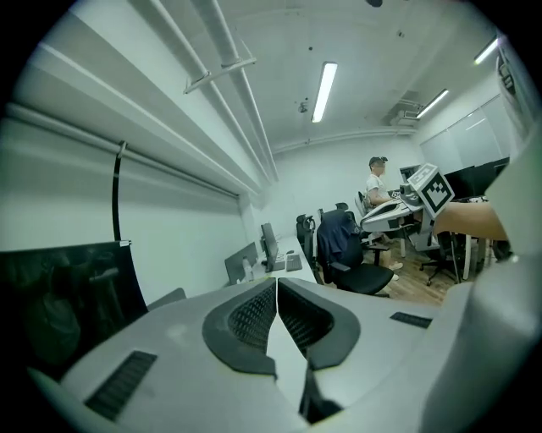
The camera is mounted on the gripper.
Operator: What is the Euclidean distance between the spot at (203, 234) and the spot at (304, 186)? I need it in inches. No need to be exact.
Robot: 100
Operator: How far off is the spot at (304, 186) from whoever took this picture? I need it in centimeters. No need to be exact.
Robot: 300
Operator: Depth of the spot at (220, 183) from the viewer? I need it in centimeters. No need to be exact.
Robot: 147
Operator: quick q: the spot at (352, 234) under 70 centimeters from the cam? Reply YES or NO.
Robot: NO
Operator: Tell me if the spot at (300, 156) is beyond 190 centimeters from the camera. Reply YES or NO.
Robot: YES
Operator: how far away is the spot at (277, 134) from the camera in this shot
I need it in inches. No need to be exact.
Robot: 112
